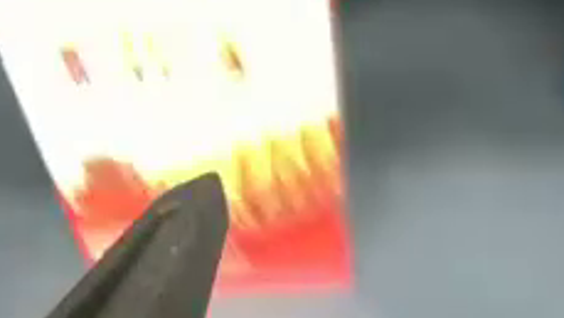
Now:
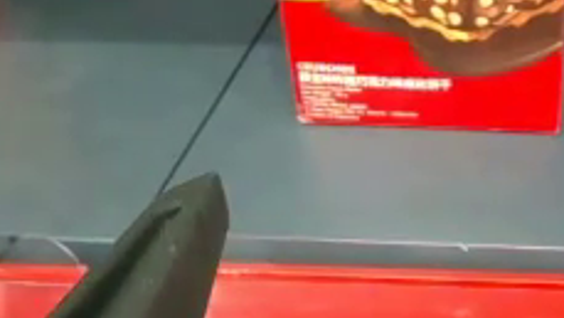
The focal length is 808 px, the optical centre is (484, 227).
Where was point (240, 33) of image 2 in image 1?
[22, 179]
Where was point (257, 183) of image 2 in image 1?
out of view
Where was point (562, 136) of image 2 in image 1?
[355, 273]
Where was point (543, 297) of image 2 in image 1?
out of view
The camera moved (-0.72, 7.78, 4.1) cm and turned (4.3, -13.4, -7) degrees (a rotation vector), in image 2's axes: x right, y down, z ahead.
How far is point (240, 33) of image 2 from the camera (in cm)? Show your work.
Match in image 1: (22, 179)
Lens distortion: small
With the camera's turn undone = (22, 179) rotated by (-4.3, 13.4, 7) degrees = (252, 202)
Shift in y = 202 − 33 = 169 px
Pixels from centre = 202 − 227 = -25 px
Depth = (focal length × move down − pixels from centre × move ahead) / shift = (808 × 7.78 − (-25) × 4.1) / 169 = (6286.24 − (-102.5)) / 169 = 6388.74 / 169 = 37.8 cm
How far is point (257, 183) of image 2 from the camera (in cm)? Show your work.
Match in image 1: out of view, so can't triangulate
Depth by eye ≈ 28.0 cm
